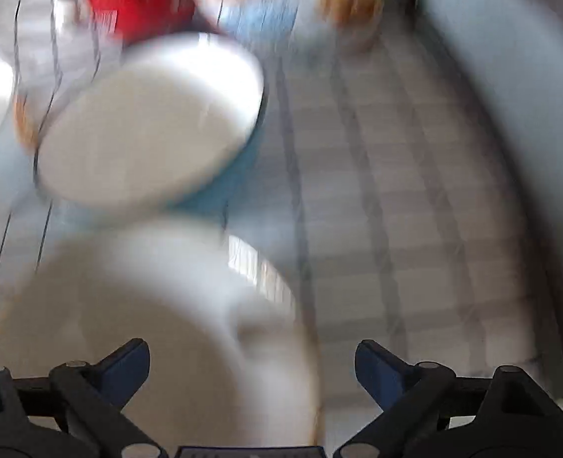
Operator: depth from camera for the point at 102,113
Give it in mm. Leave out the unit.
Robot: 220
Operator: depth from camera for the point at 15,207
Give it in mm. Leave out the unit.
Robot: 258
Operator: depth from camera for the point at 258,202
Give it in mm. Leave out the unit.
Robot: 242
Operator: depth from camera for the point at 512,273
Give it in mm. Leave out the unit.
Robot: 205
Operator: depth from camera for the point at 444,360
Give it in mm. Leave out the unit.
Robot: 183
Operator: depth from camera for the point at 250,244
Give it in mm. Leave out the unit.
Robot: 227
